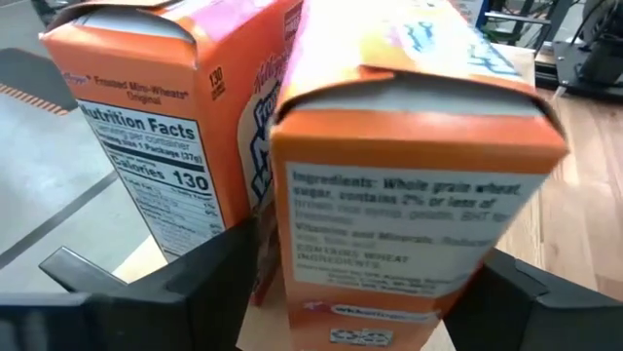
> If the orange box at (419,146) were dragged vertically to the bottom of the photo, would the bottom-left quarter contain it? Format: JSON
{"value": "no"}
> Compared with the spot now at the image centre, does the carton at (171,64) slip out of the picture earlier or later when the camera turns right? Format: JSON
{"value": "earlier"}
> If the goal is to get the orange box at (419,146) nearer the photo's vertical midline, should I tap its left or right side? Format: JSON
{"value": "right"}
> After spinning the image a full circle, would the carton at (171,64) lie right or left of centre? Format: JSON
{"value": "left"}
